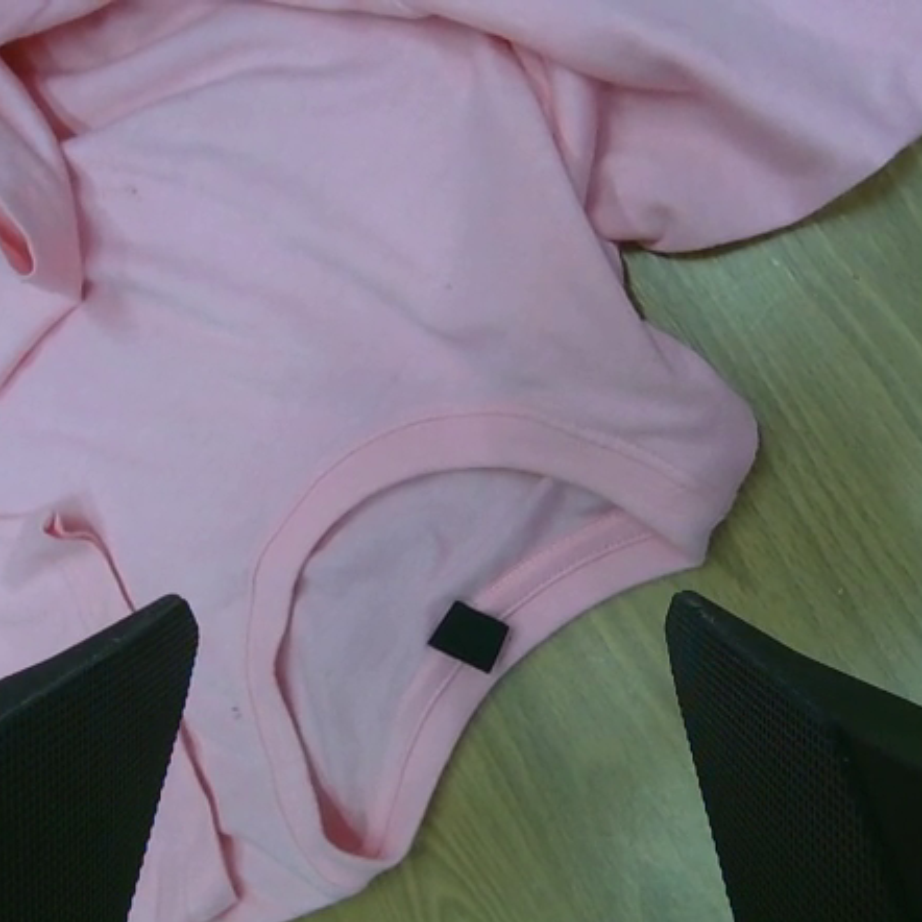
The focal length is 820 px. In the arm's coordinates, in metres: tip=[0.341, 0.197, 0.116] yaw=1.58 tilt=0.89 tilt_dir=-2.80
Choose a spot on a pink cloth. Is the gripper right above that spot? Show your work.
Pink cloth: pixel (224, 303)
Spot straight below the gripper: (564, 557)
Offset right in the picture ≈ -0.118 m
Offset up in the picture ≈ 0.083 m
Picture right, in the arm's axes = (cos(yaw), sin(yaw)) = (cos(1.58), sin(1.58)) = (-0.009, 1.000)
Picture up, in the arm's axes = (-sin(yaw), cos(yaw)) = (-1.000, -0.009)
Move = offset right × picture right + offset up × picture up = -0.118 × (-0.009, 1.000) + 0.083 × (-1.000, -0.009) = (-0.082, -0.119) m
New position = tip + move = (0.341, 0.197) + (-0.082, -0.119) = (0.259, 0.078) m
Length of the move = √((-0.082)² + (-0.119)²) = 0.145 m
Lined up (within 0.02 m)? 0.145 ≥ 0.02, so no
